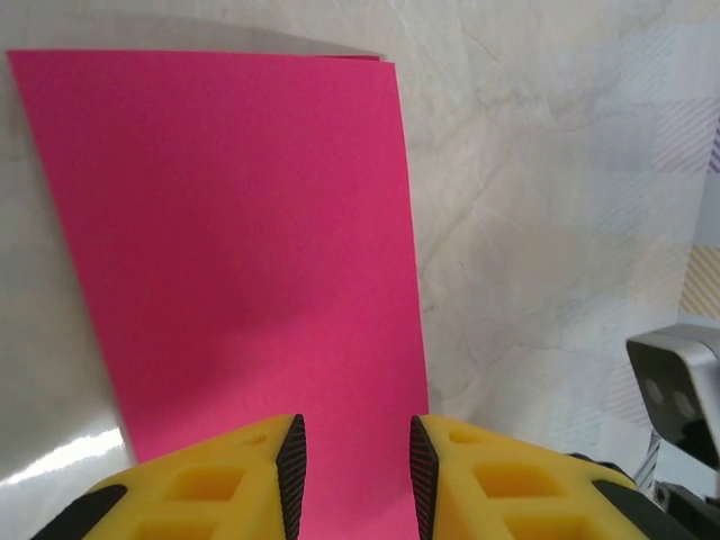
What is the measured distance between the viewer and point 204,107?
9.7cm

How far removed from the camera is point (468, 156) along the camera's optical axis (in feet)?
0.564

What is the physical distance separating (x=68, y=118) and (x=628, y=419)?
530 millimetres

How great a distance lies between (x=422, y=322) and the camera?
0.172 m

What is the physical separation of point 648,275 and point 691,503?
0.281 metres

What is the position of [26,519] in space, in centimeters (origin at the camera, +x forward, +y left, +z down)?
(9.1, 6.8, 5.2)

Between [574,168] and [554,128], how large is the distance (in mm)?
37

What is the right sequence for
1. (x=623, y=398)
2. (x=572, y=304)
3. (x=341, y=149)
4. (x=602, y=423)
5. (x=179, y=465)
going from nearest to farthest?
(x=179, y=465), (x=341, y=149), (x=572, y=304), (x=602, y=423), (x=623, y=398)

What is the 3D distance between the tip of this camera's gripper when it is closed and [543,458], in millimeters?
38

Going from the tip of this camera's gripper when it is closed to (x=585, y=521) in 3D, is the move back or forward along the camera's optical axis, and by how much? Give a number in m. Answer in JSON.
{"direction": "back", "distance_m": 0.038}

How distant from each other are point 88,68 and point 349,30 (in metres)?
0.069

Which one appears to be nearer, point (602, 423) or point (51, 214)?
point (51, 214)

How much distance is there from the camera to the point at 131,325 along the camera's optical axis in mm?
95

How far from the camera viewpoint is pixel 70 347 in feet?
0.297

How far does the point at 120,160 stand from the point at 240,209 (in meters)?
0.028

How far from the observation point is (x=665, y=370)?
0.157m

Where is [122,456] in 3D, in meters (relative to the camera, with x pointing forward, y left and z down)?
(0.102, 0.054, 0.043)

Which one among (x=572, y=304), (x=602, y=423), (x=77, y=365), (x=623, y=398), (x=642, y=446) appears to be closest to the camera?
(x=77, y=365)

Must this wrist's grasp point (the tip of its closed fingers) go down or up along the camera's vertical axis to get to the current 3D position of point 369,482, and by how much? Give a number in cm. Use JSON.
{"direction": "down", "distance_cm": 4.1}

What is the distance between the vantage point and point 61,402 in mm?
91

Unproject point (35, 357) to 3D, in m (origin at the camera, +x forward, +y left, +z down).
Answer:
(0.087, 0.063, 0.017)

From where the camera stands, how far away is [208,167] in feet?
0.326

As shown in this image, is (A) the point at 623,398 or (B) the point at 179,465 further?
(A) the point at 623,398

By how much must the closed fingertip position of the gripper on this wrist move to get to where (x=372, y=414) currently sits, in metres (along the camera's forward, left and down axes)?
(0.060, -0.006, 0.014)

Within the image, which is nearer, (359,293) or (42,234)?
(42,234)

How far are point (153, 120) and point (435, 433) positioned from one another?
8.3cm

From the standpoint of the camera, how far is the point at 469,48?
160mm
